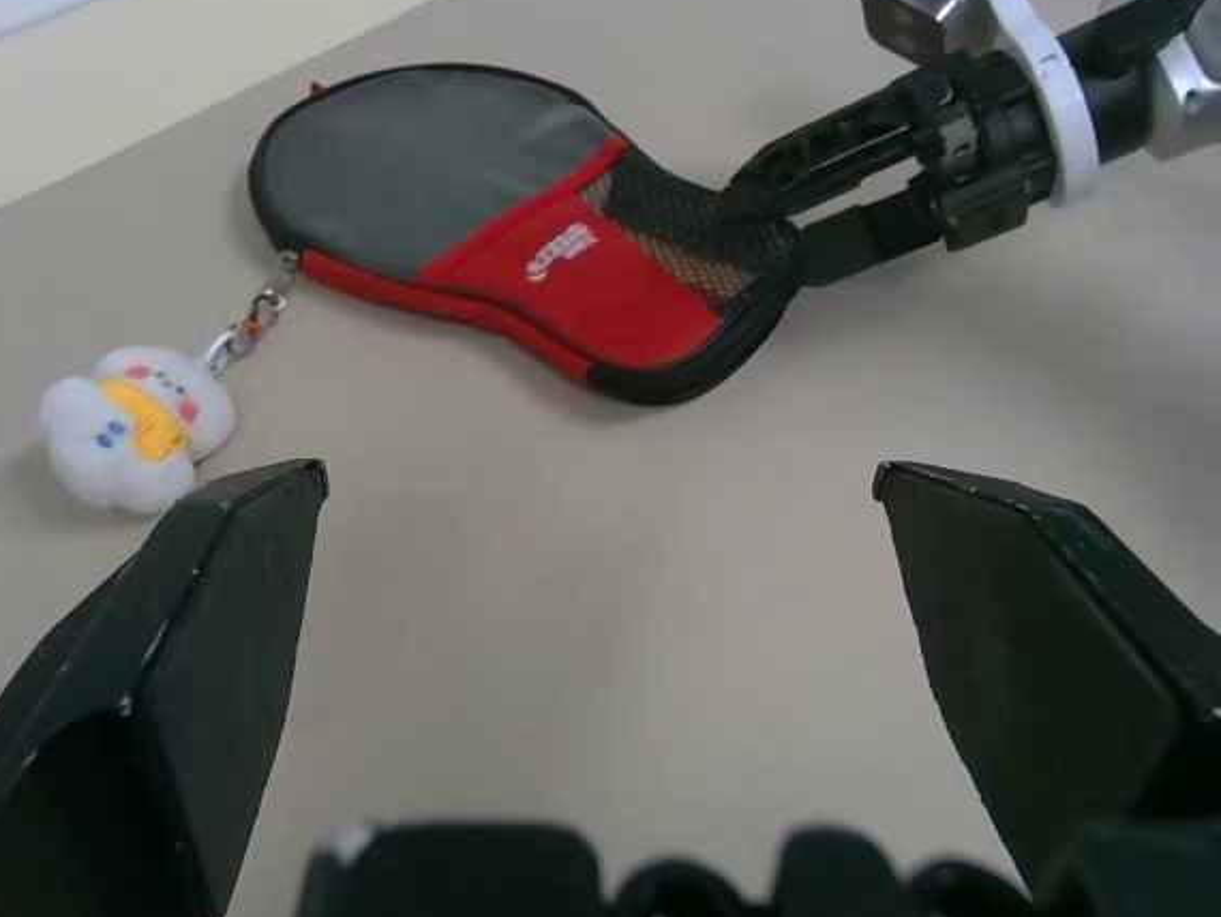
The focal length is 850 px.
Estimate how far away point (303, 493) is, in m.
0.095
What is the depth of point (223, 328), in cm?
33.7
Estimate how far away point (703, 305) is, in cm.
31.4
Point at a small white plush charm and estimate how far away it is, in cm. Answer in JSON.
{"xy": [129, 429], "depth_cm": 25.9}
